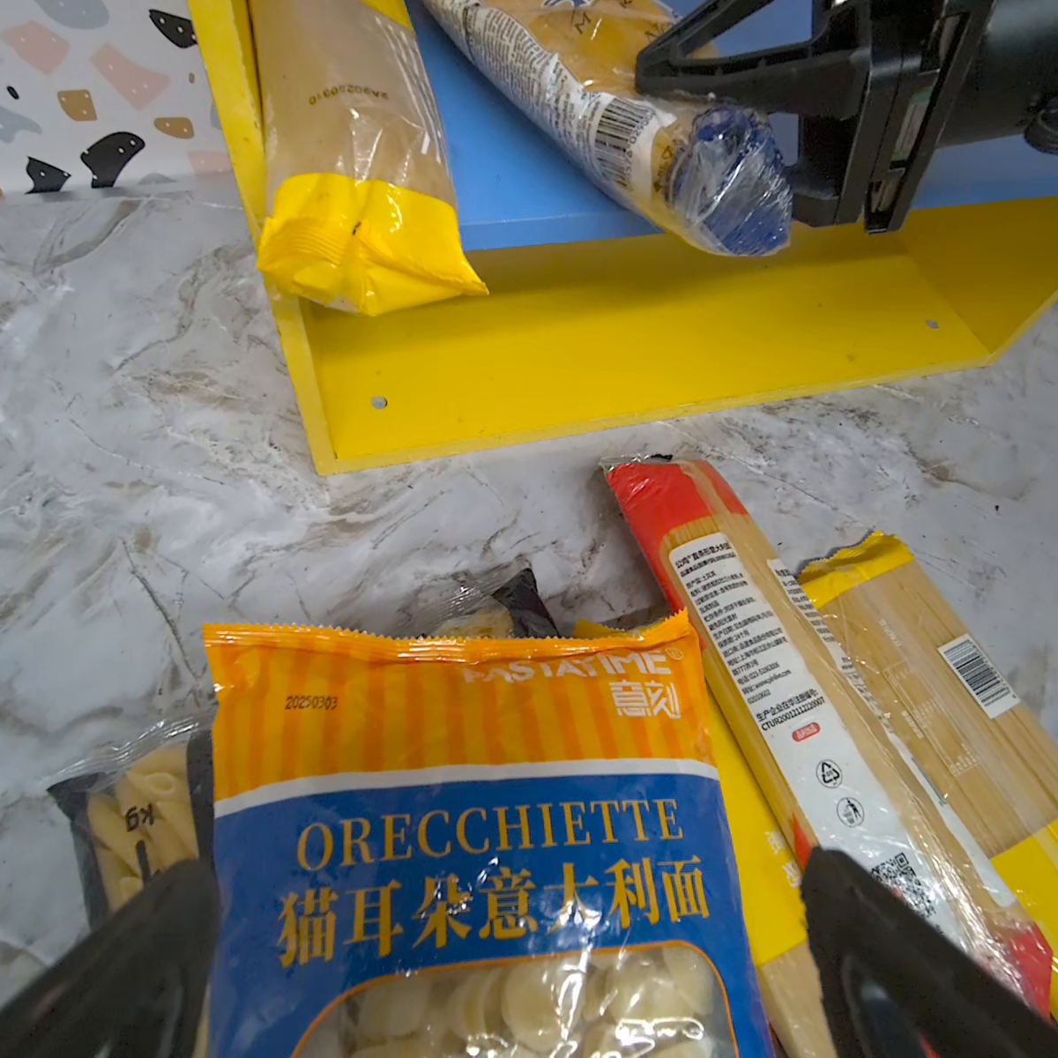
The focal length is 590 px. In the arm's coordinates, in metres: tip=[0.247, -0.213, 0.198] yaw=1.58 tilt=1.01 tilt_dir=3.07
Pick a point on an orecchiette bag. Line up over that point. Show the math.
Orecchiette bag: at (463, 823)
Where the gripper would land: (472, 918)
Offset right in the image ≈ -0.003 m
Offset up in the image ≈ 0.023 m
Image right, in the arm's axes = (cos(yaw), sin(yaw)) = (cos(1.58), sin(1.58)) = (-0.009, 1.000)
Image up, in the arm's axes = (-sin(yaw), cos(yaw)) = (-1.000, -0.009)
Move = offset right × image right + offset up × image up = -0.003 × (-0.009, 1.000) + 0.023 × (-1.000, -0.009) = (-0.023, -0.003) m
New position = tip + move = (0.247, -0.213) + (-0.023, -0.003) = (0.224, -0.216) m
Length of the move = √((-0.023)² + (-0.003)²) = 0.023 m
Already lined up (within 0.02 m)? 0.023 ≥ 0.02, so no
